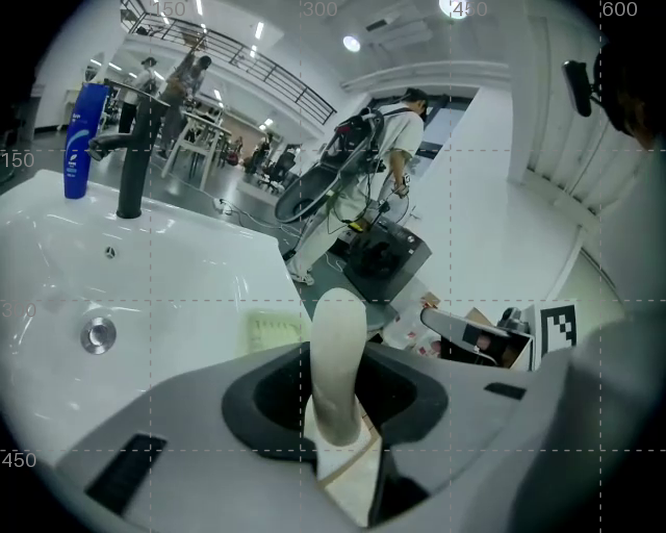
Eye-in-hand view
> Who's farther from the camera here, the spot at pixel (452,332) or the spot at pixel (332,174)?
the spot at pixel (332,174)
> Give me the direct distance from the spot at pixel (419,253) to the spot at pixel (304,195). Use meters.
1.26 metres
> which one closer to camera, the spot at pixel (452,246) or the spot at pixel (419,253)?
the spot at pixel (419,253)
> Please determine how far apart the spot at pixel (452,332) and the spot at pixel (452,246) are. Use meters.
2.19 metres
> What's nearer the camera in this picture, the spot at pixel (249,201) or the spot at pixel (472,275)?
the spot at pixel (472,275)
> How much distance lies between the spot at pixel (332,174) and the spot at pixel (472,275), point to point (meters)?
1.98 metres
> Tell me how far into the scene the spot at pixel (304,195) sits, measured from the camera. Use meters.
0.93 metres
